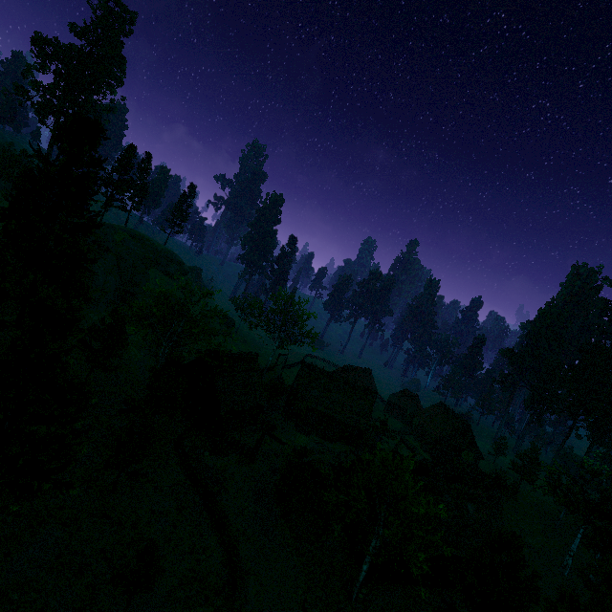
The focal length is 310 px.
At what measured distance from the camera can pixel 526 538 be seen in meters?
38.7

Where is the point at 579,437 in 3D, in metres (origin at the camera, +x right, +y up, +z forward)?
(56.77, -27.24, 63.41)

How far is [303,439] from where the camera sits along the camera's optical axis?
4038 centimetres

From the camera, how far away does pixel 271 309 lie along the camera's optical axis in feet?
186

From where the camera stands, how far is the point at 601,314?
252 ft

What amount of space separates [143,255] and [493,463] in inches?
3271

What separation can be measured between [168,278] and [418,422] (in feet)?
203

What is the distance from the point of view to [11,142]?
66.2 metres

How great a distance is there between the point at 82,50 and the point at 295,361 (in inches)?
3046

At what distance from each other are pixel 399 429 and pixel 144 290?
54.2 m

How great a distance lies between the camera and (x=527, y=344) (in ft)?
255

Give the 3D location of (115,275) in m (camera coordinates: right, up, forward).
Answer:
(-32.65, 5.16, 52.38)

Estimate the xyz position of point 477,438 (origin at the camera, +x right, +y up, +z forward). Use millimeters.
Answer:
(42912, -33110, 76500)

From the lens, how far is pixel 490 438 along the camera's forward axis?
3061 inches

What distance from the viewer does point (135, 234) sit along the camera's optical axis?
206ft

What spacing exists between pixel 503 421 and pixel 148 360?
81.1 metres

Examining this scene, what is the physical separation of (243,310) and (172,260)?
19.2 meters

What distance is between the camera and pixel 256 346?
73938 millimetres
